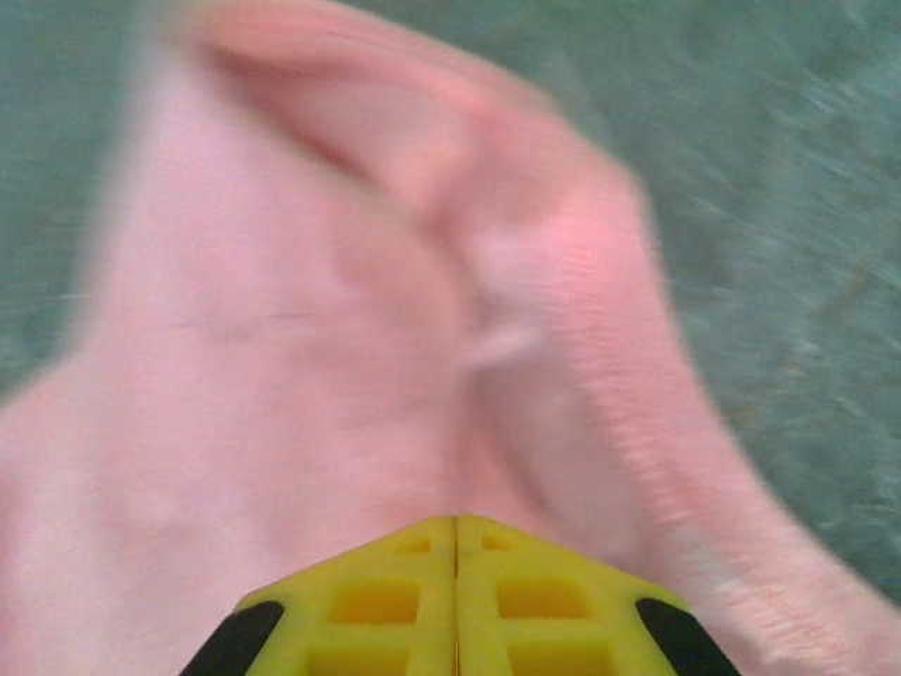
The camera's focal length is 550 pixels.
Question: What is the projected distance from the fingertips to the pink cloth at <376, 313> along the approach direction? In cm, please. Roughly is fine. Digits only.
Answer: 3

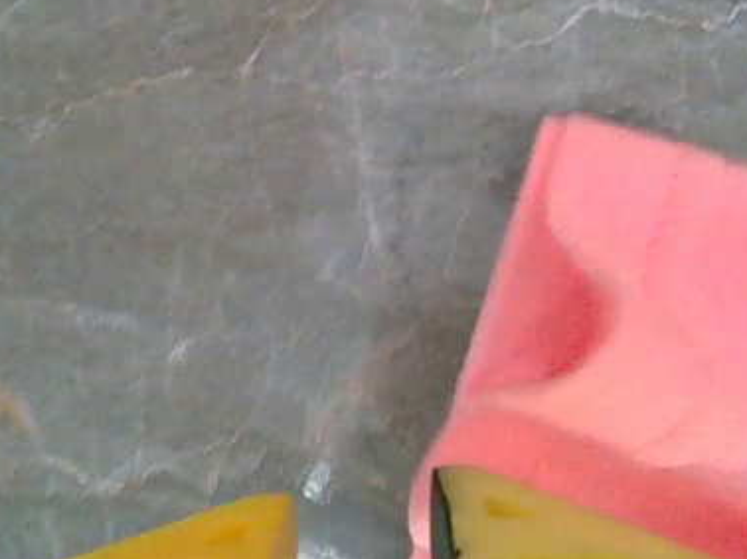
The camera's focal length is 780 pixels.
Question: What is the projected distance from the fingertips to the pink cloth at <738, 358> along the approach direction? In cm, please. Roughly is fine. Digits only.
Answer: 3

